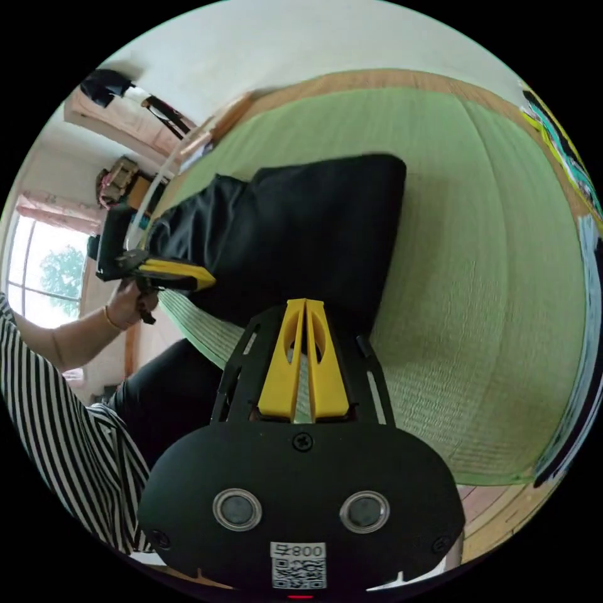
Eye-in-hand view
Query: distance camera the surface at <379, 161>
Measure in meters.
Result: About 0.221m
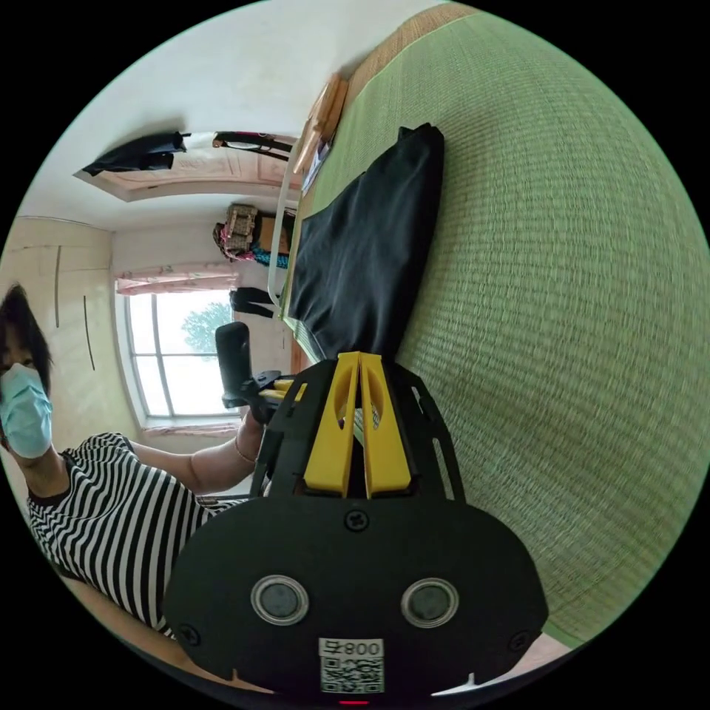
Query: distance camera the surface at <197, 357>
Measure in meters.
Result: About 3.891m
